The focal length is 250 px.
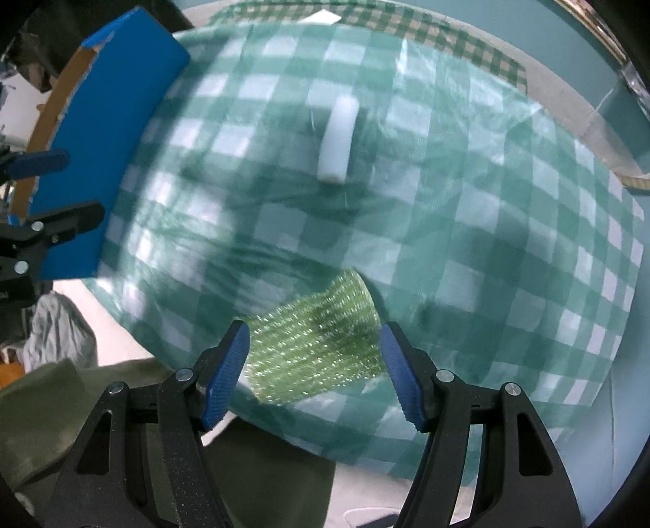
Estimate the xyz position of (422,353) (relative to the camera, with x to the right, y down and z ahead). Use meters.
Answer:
(0.042, 0.036, 0.087)

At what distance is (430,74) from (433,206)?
0.128 m

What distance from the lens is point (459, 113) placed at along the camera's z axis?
0.507ft

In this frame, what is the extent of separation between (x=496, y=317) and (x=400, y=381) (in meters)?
0.122

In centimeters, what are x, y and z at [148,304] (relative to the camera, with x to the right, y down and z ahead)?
(-16.3, 4.1, 20.5)

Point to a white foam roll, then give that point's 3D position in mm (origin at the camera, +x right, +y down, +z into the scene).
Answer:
(337, 142), at (16, -85, 164)

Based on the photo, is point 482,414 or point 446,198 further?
point 446,198

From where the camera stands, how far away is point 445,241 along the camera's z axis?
15.9cm

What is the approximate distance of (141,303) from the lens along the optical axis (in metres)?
0.207

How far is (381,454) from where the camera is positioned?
0.540 feet

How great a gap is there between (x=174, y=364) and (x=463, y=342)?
0.251 metres

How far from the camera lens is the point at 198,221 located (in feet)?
0.638

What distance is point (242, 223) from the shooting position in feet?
0.612

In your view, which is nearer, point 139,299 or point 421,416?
point 421,416

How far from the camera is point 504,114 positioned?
5.72 inches

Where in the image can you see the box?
(110, 134)

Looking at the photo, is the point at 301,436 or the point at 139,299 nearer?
the point at 301,436

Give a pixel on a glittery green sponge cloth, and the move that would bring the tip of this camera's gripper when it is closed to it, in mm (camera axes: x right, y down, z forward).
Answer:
[317, 345], offset (1, 18, 31)

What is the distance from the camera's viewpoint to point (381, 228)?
0.550 ft

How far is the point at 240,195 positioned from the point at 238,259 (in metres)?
0.050
